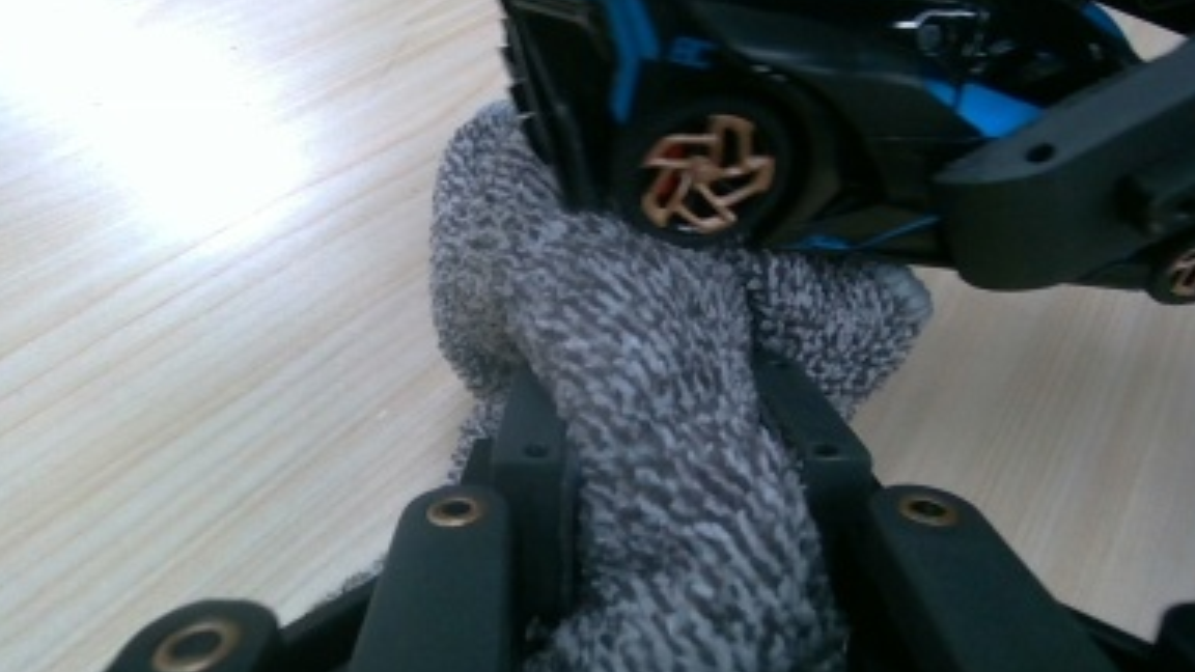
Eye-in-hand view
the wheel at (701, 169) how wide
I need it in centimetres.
Best guess: 2.2 cm.
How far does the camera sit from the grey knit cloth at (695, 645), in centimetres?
6.0 cm or so.
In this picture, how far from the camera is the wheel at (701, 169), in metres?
I'd estimate 0.083 m.
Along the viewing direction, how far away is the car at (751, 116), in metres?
Estimated at 0.078 m.
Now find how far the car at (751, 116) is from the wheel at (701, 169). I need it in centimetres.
I'd say 0.8 cm.
